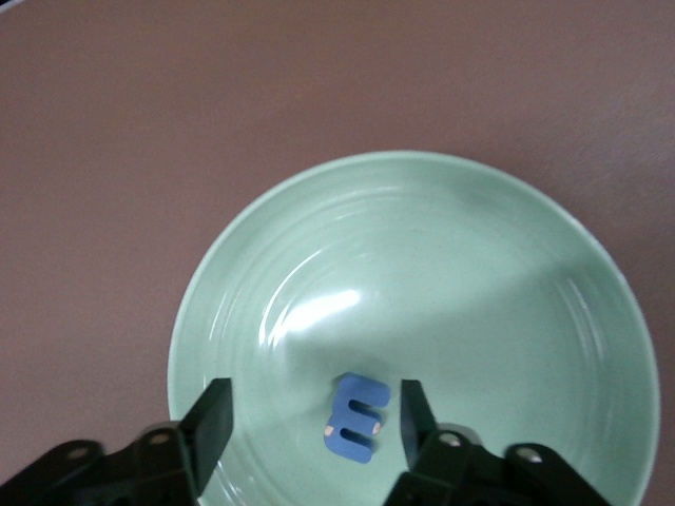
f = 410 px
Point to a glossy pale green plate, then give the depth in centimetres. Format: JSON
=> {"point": [454, 241], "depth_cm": 18}
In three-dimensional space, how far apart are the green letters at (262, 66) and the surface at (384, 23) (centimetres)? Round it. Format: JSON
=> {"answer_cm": null}
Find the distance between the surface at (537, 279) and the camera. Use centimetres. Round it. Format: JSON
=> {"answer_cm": 18}
